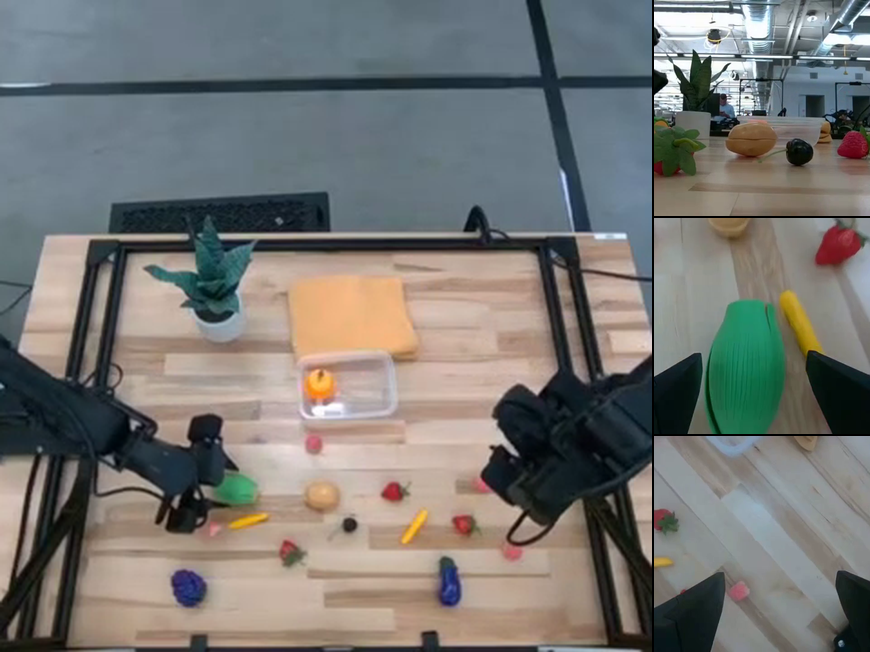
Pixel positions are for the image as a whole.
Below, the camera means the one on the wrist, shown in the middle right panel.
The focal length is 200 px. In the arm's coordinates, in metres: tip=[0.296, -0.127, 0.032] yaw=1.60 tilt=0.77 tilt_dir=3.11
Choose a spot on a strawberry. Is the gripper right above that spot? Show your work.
Strawberry: at (837, 245)
Spot straight below the gripper: (753, 360)
Error right in the picture ≈ 0.075 m
Error up in the picture ≈ 0.101 m
Picture right, in the arm's axes = (cos(yaw), sin(yaw)) = (cos(1.60), sin(1.60)) = (-0.029, 1.000)
Picture up, in the arm's axes = (-sin(yaw), cos(yaw)) = (-1.000, -0.029)
Move = error right × picture right + error up × picture up = 0.075 × (-0.029, 1.000) + 0.101 × (-1.000, -0.029) = (-0.103, 0.072) m
New position = tip + move = (0.296, -0.127) + (-0.103, 0.072) = (0.193, -0.055) m
Length of the move = √((-0.103)² + 0.072²) = 0.126 m
Lined up (within 0.02 m)? 0.126 ≥ 0.02, so no
